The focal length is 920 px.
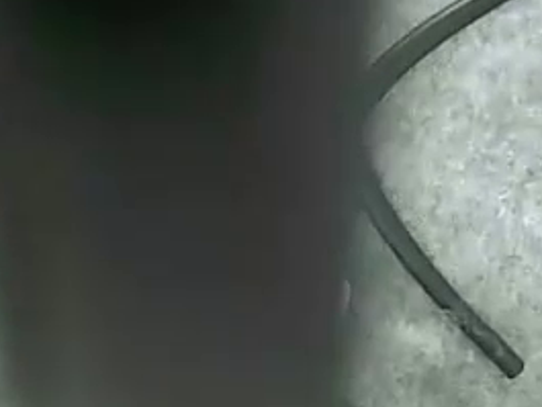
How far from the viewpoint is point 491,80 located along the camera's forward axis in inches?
5.52

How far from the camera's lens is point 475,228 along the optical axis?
144 millimetres

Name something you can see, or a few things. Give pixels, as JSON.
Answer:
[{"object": "dark blurred band", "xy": [162, 133]}]

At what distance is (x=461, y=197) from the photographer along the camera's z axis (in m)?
0.143

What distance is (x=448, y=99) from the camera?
0.140 m

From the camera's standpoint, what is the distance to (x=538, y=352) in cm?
14.8
